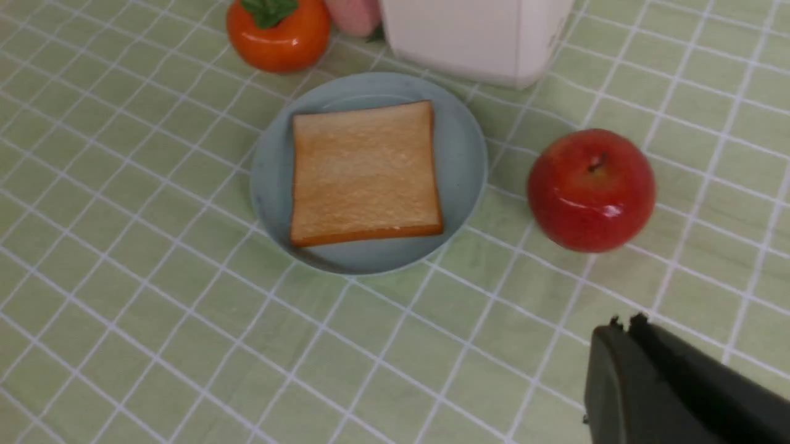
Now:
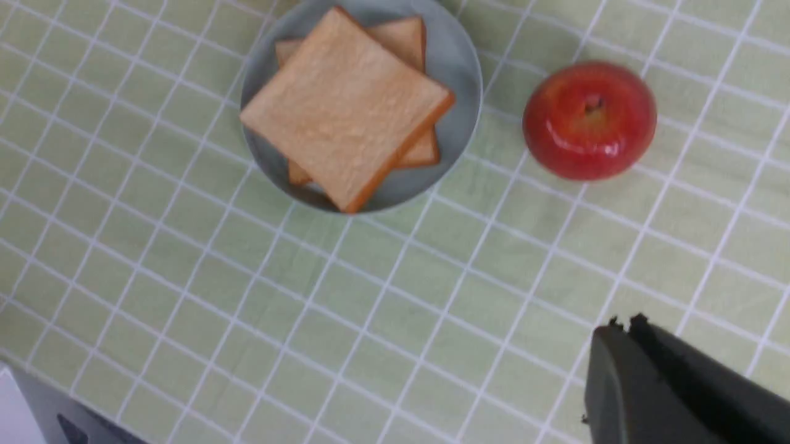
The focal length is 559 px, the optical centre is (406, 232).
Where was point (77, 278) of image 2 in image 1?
[41, 335]
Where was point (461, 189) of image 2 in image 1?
[464, 263]
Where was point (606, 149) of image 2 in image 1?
[610, 208]
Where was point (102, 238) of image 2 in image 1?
[81, 293]
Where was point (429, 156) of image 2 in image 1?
[433, 223]
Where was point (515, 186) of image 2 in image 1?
[518, 261]
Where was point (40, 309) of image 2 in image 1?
out of view
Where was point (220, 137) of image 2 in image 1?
[225, 200]
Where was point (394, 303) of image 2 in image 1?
[385, 382]
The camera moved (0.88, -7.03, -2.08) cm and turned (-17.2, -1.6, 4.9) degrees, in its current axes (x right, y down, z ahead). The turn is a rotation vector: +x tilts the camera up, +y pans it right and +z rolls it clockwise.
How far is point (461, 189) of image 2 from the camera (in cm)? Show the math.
In image 1: (464, 263)
Lens distortion: small
With the camera's turn undone = (464, 263) rotated by (17.2, 1.6, -4.9) degrees = (477, 86)
Parallax in y = 86 - 189 = -103 px
Pixels from centre = 86 - 232 = -146 px
Depth = (focal length * move down - pixels from centre * move ahead) / parallax = (559 * (-7.03) - (-146) * (-2.08)) / (-103) = (-3929.77 - 303.68) / (-103) = -4233.45 / (-103) = 41.1 cm
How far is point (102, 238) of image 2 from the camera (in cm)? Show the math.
In image 1: (81, 293)
Lens distortion: small
With the camera's turn undone = (81, 293) rotated by (17.2, 1.6, -4.9) degrees = (99, 151)
Parallax in y = 151 - 238 = -87 px
Pixels from centre = 151 - 232 = -81 px
Depth = (focal length * move down - pixels from centre * move ahead) / parallax = (559 * (-7.03) - (-81) * (-2.08)) / (-87) = (-3929.77 - 168.48) / (-87) = -4098.25 / (-87) = 47.1 cm
